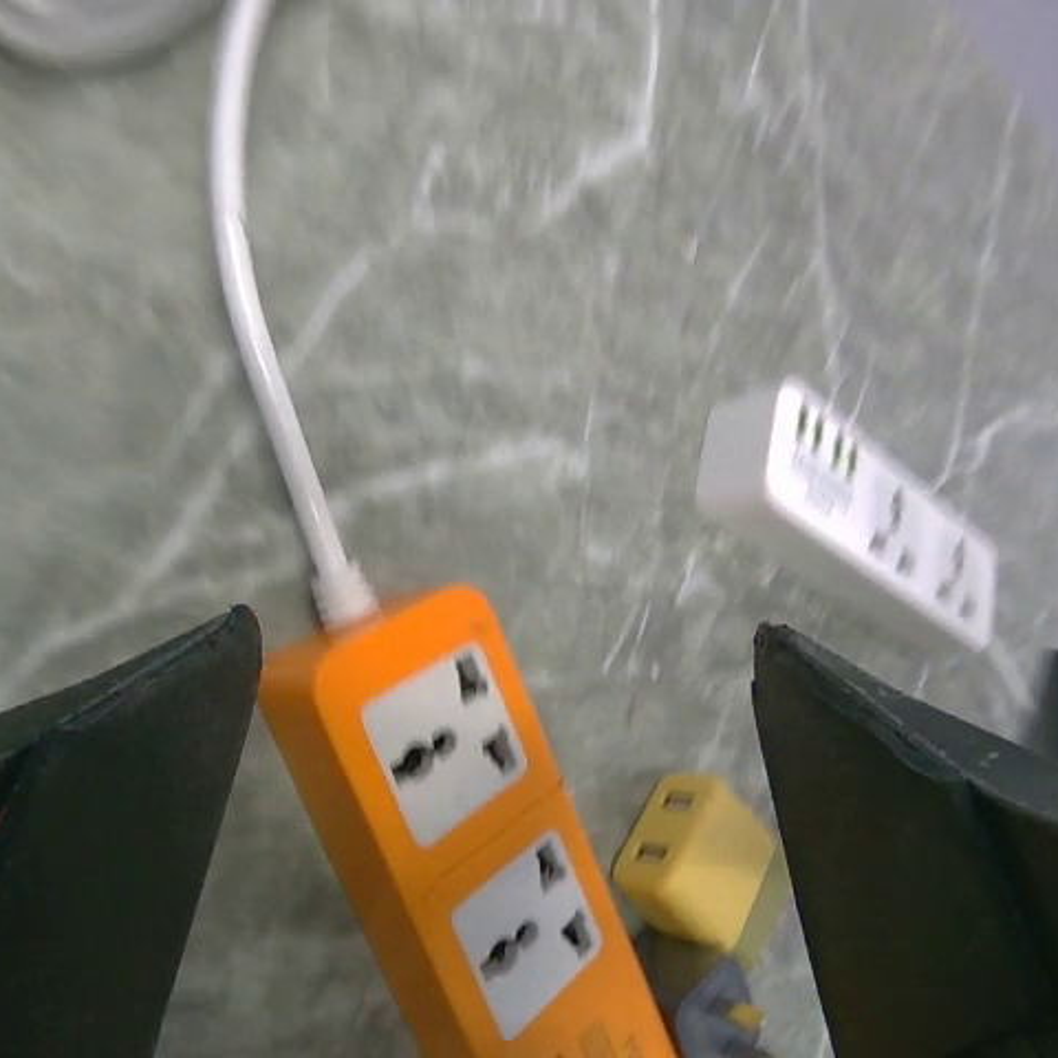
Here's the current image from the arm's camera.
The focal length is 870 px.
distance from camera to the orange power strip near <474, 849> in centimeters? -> around 19.2 centimeters
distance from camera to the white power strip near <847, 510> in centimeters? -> around 30.7 centimeters
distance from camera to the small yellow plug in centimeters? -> around 24.6 centimeters
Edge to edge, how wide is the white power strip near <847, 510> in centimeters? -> around 5.7 centimeters
